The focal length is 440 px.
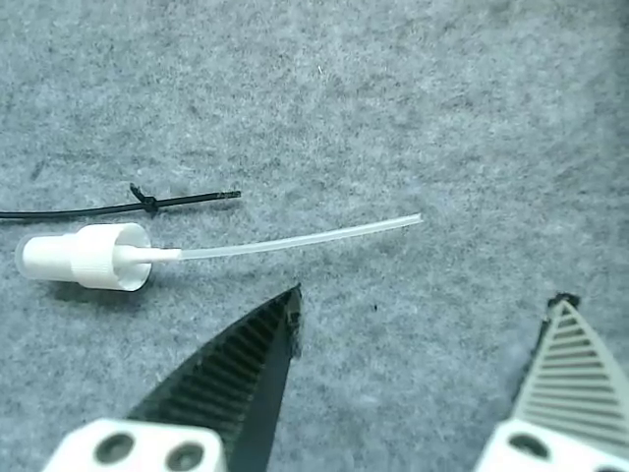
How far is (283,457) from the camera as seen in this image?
0.465ft

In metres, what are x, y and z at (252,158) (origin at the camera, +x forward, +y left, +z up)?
(0.162, 0.023, 0.028)

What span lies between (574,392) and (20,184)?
19.4 cm

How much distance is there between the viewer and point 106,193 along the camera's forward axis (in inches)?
6.60

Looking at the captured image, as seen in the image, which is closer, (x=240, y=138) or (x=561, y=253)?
(x=561, y=253)

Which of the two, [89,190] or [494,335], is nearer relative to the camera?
[494,335]

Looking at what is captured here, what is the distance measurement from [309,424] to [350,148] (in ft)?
0.308

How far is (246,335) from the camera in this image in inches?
4.42

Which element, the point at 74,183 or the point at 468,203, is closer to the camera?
the point at 468,203

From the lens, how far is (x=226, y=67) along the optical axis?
0.562 ft

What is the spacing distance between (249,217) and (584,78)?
0.125 m

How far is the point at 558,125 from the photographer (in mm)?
150

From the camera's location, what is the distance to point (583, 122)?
0.149m

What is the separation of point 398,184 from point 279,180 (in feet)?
0.138

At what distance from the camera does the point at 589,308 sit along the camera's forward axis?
13.9cm

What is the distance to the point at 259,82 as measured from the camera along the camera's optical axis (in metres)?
0.168

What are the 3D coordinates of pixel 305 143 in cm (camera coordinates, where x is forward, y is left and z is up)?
(16.1, 0.3, 3.4)
